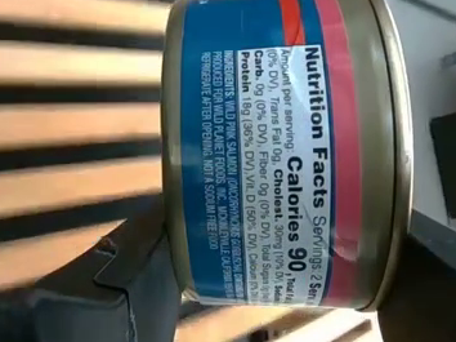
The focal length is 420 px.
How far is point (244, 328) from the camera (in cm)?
22.4
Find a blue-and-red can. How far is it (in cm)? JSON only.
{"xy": [278, 138], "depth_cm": 7.6}
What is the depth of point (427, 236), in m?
0.075
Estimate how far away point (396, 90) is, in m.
0.075
